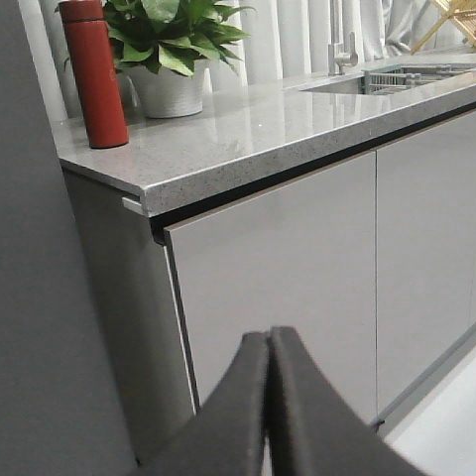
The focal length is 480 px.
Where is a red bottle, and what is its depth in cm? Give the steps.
Location: (94, 72)
Opposite edges: (75, 77), (115, 68)
Apparent span = √((115 − 75)² + (77 − 68)²) = 41 px
Physical span ≈ 6.6 cm
Distance = focal length × physical span / apparent span = 480 × 6.6 / 41 = 77.3 cm
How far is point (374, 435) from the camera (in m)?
0.07
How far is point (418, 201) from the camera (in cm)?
114.0
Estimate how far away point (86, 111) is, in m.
0.82
